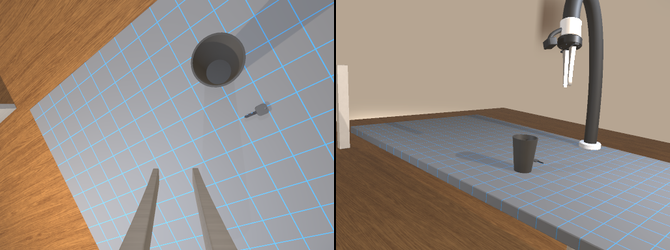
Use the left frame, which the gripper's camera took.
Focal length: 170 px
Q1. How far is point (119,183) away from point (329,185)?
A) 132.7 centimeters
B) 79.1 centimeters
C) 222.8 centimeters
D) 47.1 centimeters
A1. D

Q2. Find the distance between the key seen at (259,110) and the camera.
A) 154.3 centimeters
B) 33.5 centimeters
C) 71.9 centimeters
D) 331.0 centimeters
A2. B

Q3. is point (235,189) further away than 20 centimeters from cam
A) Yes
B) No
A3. A

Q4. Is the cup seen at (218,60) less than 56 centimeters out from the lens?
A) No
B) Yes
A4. B

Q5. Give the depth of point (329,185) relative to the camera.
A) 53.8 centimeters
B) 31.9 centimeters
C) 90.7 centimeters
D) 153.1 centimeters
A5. B

